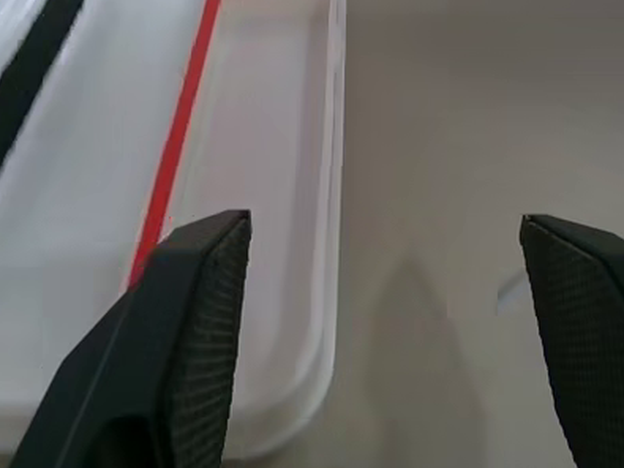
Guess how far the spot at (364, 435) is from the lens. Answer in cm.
approximately 11.3 cm
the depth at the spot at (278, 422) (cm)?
approximately 10.9 cm
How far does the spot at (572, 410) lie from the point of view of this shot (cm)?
approximately 8.6 cm
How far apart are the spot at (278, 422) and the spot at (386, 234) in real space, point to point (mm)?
approximately 48 mm
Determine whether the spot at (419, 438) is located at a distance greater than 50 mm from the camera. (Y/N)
Y
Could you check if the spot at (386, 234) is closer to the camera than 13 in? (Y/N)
Y
